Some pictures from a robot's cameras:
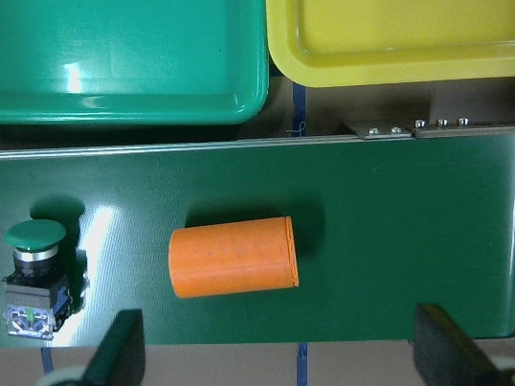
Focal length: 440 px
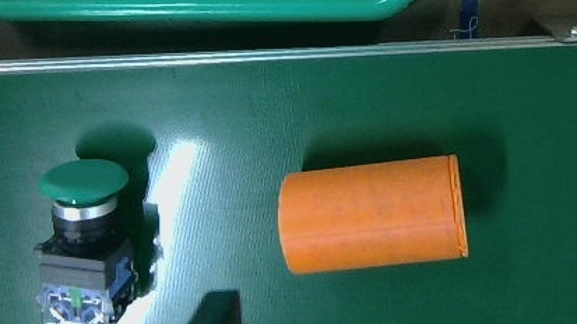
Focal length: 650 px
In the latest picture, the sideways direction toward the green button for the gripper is left.
